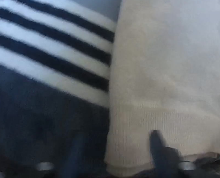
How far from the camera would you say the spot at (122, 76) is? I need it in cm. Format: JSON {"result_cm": 14.8}
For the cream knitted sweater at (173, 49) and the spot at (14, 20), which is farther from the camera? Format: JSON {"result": "cream knitted sweater at (173, 49)"}
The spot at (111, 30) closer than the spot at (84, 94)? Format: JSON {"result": false}
